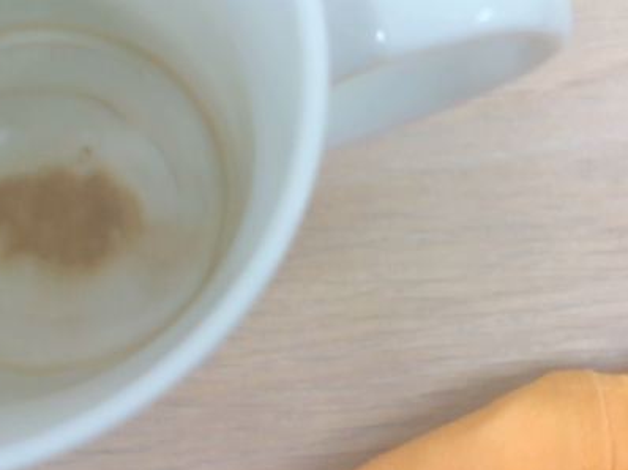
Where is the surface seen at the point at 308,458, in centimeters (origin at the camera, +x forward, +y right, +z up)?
(21.3, -0.1, -5.0)

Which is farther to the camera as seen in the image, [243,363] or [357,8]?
[243,363]

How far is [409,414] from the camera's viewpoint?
0.216 meters

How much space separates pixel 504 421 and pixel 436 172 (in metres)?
0.061

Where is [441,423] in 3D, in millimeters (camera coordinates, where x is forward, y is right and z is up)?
(217, 29, -43)

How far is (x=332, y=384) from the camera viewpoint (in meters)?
0.215

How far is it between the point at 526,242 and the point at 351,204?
0.140ft

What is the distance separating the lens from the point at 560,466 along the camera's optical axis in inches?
7.57

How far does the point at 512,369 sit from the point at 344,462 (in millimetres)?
44

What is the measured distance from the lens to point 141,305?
0.655 ft

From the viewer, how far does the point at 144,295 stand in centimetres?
20.0

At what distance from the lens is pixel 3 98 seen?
0.199m

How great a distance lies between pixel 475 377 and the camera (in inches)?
8.59

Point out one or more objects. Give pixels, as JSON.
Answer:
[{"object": "white mug", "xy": [306, 172]}]

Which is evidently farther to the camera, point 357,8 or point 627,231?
point 627,231

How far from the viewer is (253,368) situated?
0.214 m

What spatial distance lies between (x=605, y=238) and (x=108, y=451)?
12.4cm
